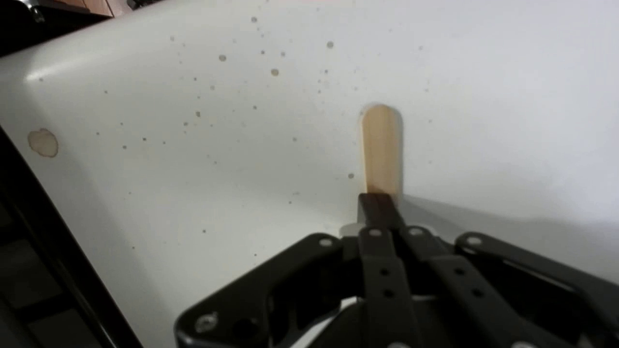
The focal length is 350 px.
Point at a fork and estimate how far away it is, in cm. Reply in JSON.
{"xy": [381, 145], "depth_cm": 15.7}
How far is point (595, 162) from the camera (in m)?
0.167
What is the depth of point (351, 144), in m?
0.159
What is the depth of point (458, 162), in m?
0.164
